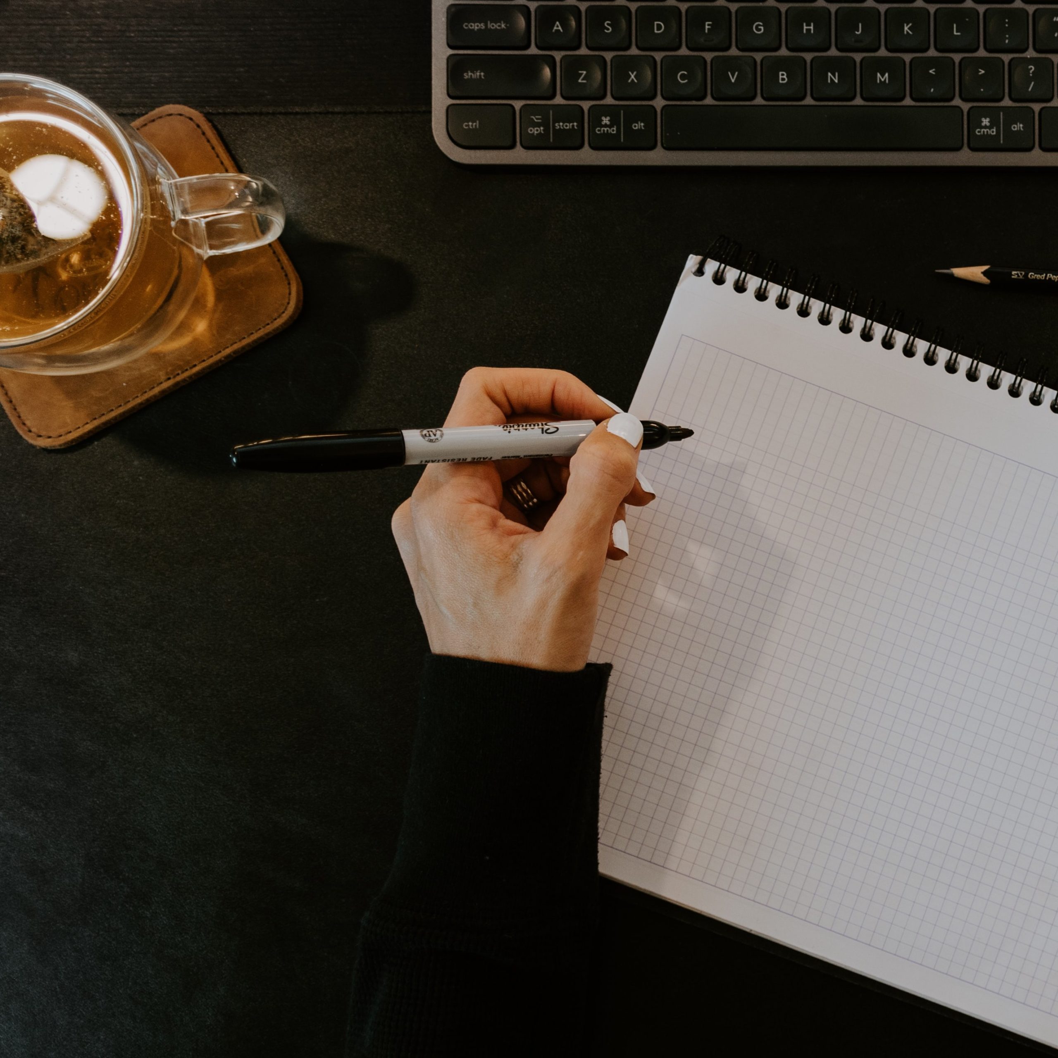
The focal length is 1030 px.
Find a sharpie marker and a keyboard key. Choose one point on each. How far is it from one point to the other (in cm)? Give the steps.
Sharpie marker: pixel (432, 444), depth ≈ 34.5 cm
Keyboard key: pixel (811, 128), depth ≈ 39.8 cm
Gap in the image plane ≈ 19.0 cm
Depth gap = 39.8 - 34.5 = 5.3 cm
Distance = sqrt(gap in the image plane^2 + depth gap^2) = sqrt(19.0^2 + 5.3^2) = 19.7 cm
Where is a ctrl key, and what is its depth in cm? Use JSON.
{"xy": [482, 125], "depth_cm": 39.7}
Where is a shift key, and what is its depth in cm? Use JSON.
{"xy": [501, 77], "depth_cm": 39.5}
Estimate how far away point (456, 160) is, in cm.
40.1
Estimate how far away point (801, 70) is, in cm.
39.6
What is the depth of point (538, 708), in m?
0.345
